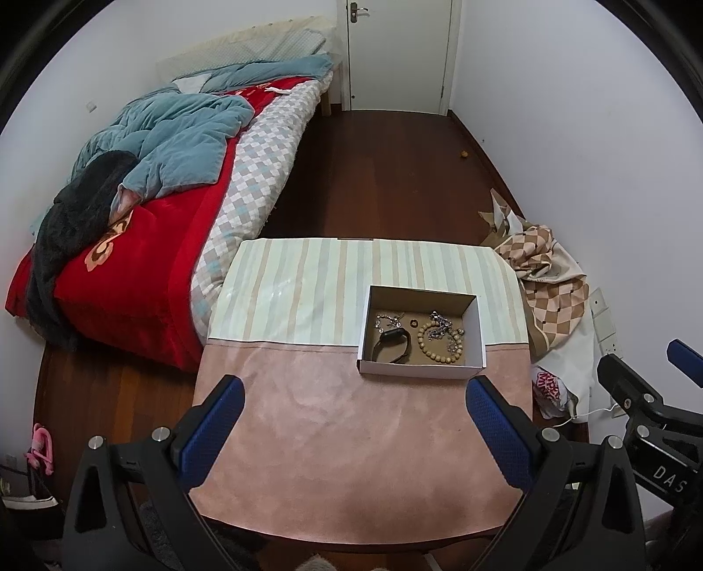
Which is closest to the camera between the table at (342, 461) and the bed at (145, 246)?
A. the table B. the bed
A. the table
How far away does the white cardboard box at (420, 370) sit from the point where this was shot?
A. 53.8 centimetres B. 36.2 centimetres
B. 36.2 centimetres
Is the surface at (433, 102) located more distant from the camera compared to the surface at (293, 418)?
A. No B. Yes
B. Yes
